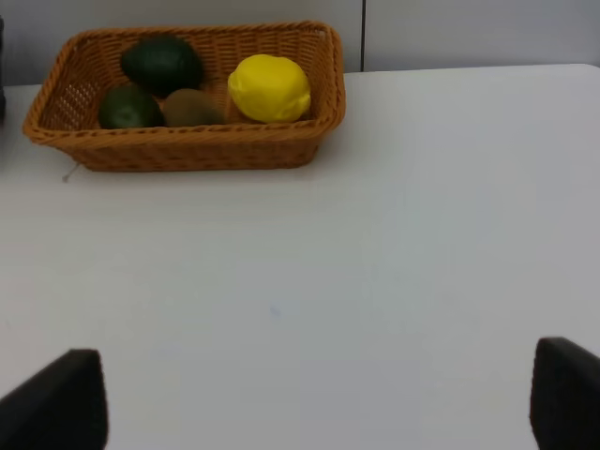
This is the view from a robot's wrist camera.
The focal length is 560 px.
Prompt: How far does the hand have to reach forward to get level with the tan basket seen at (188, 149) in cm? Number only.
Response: 42

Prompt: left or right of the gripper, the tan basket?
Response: left

